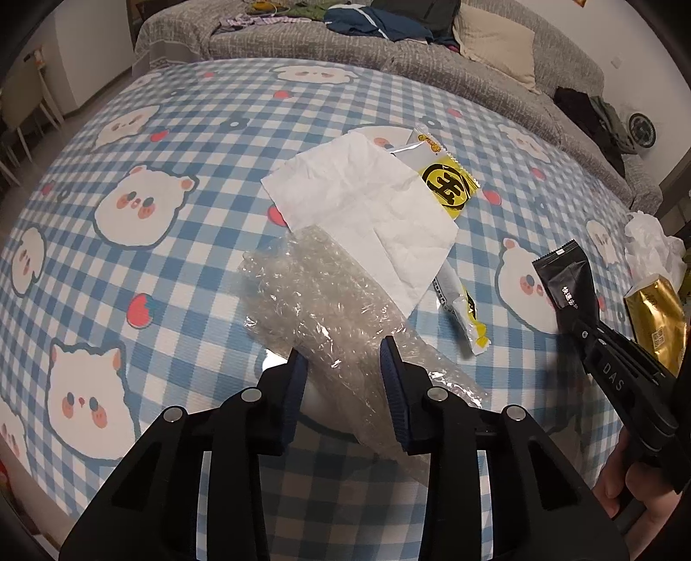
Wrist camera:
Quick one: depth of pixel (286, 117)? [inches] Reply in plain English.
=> The depth of pixel (286, 117) is 8.7 in.
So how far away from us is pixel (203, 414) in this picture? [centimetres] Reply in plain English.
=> The camera is separated from pixel (203, 414) by 7.2 cm.
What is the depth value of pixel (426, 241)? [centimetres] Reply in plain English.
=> The distance between the lens and pixel (426, 241) is 15.8 cm.
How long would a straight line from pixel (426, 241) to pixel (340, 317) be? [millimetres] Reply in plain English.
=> Measured point to point, pixel (426, 241) and pixel (340, 317) are 74 mm apart.
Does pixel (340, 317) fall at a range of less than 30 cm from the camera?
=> Yes.
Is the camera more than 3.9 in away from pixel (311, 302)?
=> Yes.
